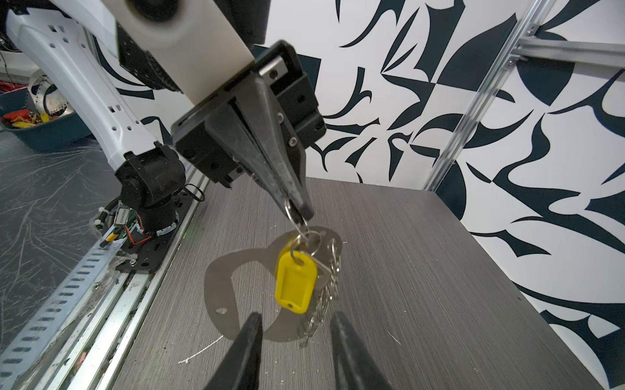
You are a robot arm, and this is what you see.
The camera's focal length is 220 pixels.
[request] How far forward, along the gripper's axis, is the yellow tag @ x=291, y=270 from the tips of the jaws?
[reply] Estimated 0.014 m.
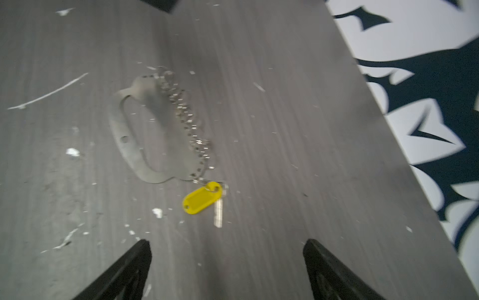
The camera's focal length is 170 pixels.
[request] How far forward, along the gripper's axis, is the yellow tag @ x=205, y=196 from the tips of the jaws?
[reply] Estimated 0.097 m.
